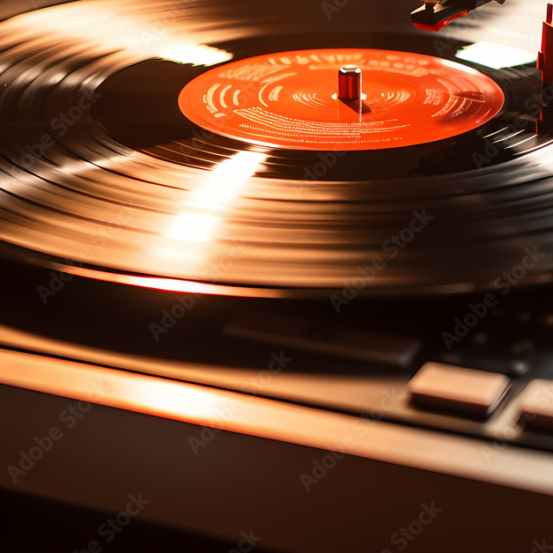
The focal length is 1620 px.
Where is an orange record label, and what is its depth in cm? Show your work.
Position in the image: (336, 121)
Opposite edges: (178, 99), (503, 99)
Span in pixels = 503 - 178 = 325 px
True span ≈ 10.4 cm
Depth = focal length · true span / span in pixels = 1620 · 10.4 / 325 = 51.8 cm
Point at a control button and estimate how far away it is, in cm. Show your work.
Position in the image: (324, 338)
Opposite edges: (227, 324), (416, 354)
Span in pixels = √((416 - 227)² + (354 - 324)²) = 191 px
True span ≈ 4.4 cm
Depth = focal length · true span / span in pixels = 1620 · 4.4 / 191 = 37.3 cm
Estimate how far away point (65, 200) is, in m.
0.427
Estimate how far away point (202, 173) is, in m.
0.448
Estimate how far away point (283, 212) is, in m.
0.419
